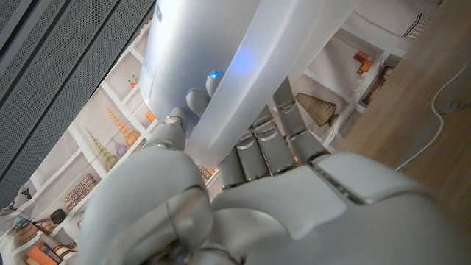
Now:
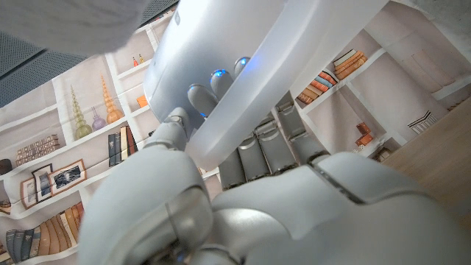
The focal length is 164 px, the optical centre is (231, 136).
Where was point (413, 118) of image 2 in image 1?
[407, 25]
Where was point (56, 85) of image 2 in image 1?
[73, 132]
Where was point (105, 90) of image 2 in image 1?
[116, 119]
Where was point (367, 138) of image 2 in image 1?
[367, 63]
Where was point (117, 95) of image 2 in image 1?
[127, 119]
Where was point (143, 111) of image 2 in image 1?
[155, 124]
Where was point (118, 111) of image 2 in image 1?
[133, 133]
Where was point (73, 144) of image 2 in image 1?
[107, 176]
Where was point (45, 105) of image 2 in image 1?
[71, 153]
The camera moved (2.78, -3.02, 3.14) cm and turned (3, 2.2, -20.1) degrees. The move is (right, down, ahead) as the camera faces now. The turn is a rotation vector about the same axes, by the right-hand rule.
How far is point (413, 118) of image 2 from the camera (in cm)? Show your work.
In image 1: (407, 25)
Lens distortion: small, but non-square pixels can throw off triangulation
Depth ≈ 47.5 cm
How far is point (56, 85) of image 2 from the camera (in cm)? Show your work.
In image 1: (73, 132)
Lens distortion: small
Corrected for the turn = (73, 132) rotated by (-3, -2.2, 20.1) degrees = (72, 84)
Disparity in x = 72 − 56 = 16 px
Pixels from centre = 72 − 231 = -159 px
Depth = (focal length × move right − pixels from centre × move ahead) / disparity = (164 × 2.78 − (-159) × 3.14) / 16 = (455.92 − (-499.26)) / 16 = 955.18 / 16 = 59.7 cm
